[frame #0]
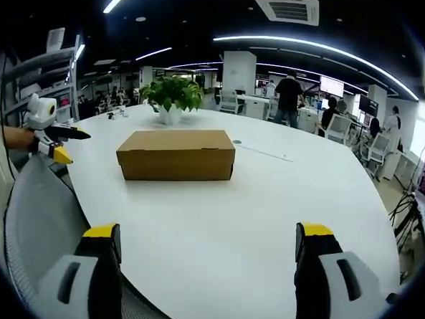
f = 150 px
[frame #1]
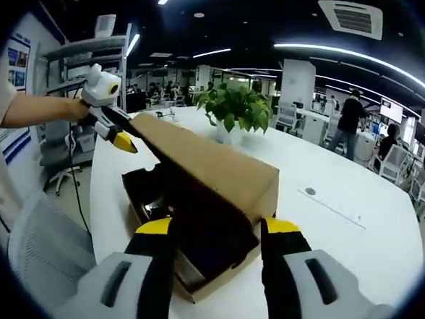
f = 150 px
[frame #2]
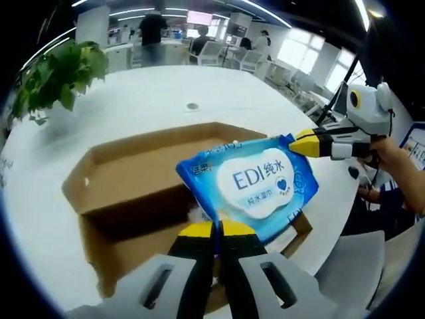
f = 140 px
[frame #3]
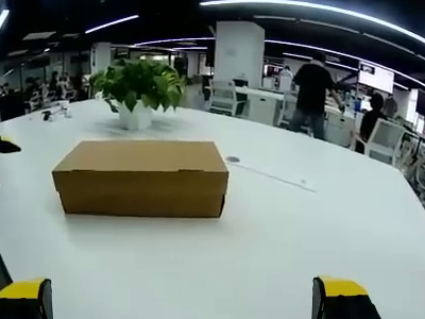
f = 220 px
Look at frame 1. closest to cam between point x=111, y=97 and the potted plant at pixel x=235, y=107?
Point x=111, y=97 is closest.
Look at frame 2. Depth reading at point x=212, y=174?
Point x=212, y=174 sits about 13 cm away.
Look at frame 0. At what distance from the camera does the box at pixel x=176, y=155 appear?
It's about 35 cm away.
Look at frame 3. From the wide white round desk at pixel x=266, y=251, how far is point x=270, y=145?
Close to 55 cm.
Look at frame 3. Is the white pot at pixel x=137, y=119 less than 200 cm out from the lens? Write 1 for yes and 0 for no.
1
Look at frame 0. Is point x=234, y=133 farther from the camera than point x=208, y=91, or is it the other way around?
Point x=208, y=91 is further away.
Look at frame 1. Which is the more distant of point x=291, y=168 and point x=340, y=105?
It would be point x=340, y=105.
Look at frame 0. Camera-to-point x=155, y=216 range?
Depth: 27 cm.
